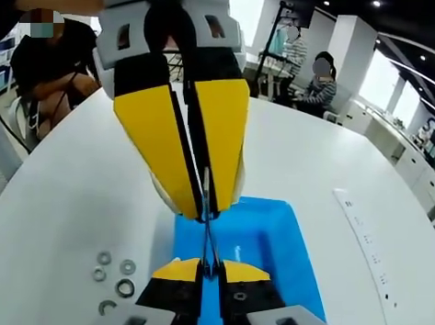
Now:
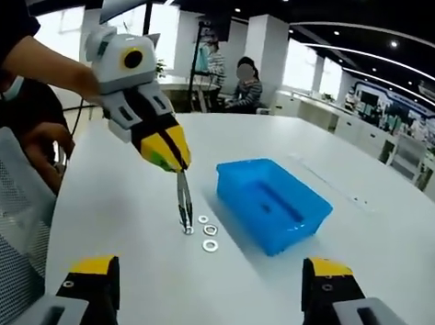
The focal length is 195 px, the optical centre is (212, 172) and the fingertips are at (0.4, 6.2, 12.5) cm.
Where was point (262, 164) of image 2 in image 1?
[277, 208]
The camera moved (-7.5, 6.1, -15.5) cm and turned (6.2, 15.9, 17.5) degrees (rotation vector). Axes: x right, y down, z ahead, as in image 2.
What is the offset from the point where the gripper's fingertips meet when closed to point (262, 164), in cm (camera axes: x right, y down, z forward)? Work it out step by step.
Match in image 1: (277, 208)
Lens distortion: small
Corrected for the turn = (277, 208) rotated by (-6.2, -15.9, -17.5) degrees = (233, 215)
Disparity in y = 215 - 164 = 51 px
Pixels from centre = 215 - 172 = 43 px
Depth = (focal length · move down - pixels from centre · move ahead) / disparity = (195 · 6.1 - 43 · (-15.5)) / 51 = (1189.5 - (-666.5)) / 51 = 1856 / 51 = 36.4 cm
Right of the camera ≈ 9.6 cm
Down from the camera ≈ -1.5 cm
From the fingertips = (right, down, depth) - fingertips = (9.6, -1.5, 36.4) - (0.4, 6.2, 12.5) = (9.2, -7.7, 23.9) cm
If I closed now, would that point be between the fingertips? no
